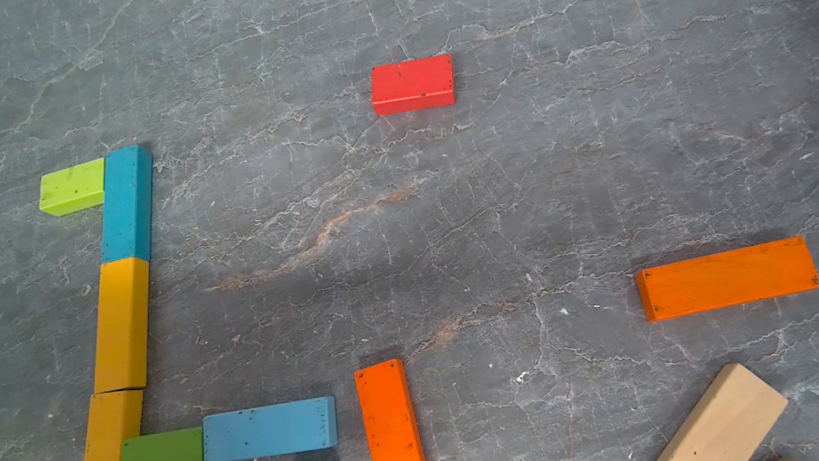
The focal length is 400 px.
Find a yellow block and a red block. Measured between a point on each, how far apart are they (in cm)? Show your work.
Yellow block: pixel (116, 408), depth: about 28.0 cm
Red block: pixel (415, 84), depth: about 29.2 cm
Gap in the image plane: about 30.1 cm
Depth gap = 29.2 - 28.0 = 1.2 cm
Straight-line distance = sqrt(gap in the image plane^2 + depth gap^2) = sqrt(30.1^2 + 1.2^2) = 30.1 cm
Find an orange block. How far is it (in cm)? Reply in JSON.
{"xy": [770, 271], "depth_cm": 22.8}
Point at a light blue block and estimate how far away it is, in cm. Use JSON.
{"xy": [288, 427], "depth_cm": 25.7}
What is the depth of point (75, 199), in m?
0.324
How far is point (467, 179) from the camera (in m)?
0.286
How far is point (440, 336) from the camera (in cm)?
26.6
